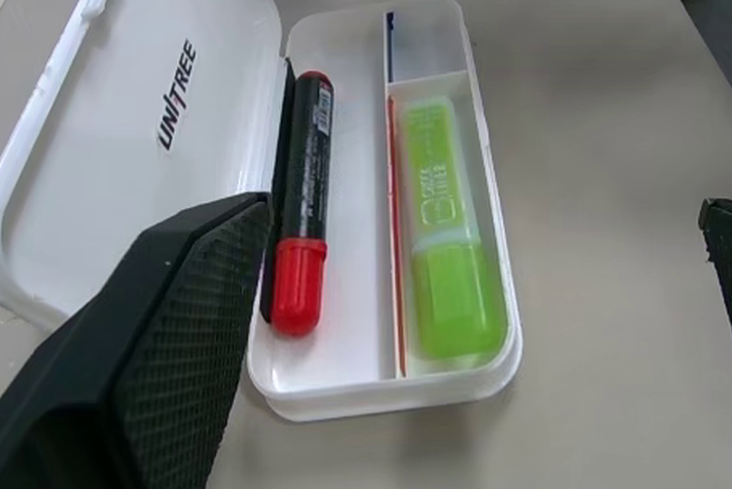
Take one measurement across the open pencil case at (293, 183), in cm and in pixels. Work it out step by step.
Real span ≈ 13.6 cm
Edge pixels: (43, 76), (511, 277)
Span in the image = √((511 − 43)² + (277 − 76)²) = 509 px
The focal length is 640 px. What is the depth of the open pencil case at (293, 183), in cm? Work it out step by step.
Distance = focal length × real span / span in the image = 640 × 13.6 / 509 = 17.1 cm
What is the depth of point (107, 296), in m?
0.066
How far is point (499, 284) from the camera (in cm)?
19.6
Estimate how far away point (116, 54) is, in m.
0.179
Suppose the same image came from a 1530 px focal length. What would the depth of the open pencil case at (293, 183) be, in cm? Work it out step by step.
Distance = focal length × real span / span in the image = 1530 × 13.6 / 509 = 40.9 cm
